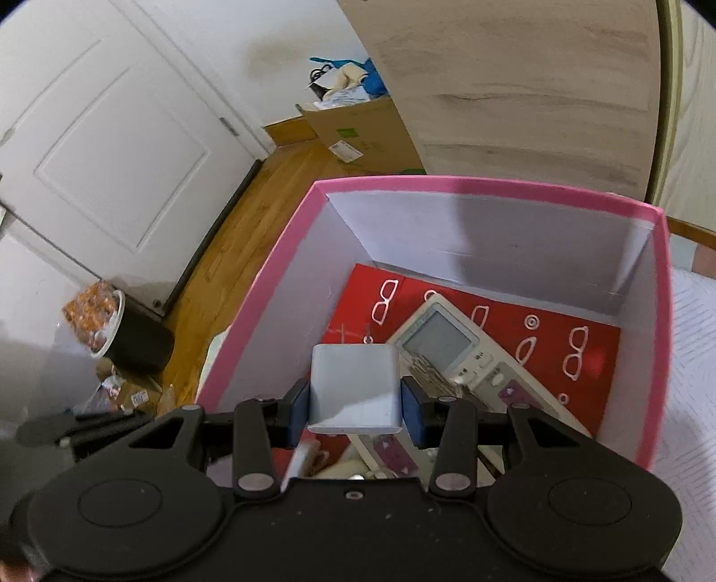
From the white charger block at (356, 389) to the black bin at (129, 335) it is 102 cm.
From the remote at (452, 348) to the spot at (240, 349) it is 13 cm.
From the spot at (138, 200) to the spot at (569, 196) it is 123 cm.
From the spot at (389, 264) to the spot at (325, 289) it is 6 cm.
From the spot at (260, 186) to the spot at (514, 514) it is 136 cm.
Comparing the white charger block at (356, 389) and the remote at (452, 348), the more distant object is the remote.
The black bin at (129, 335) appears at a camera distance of 88 cm.
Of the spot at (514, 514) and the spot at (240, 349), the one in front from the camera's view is the spot at (514, 514).
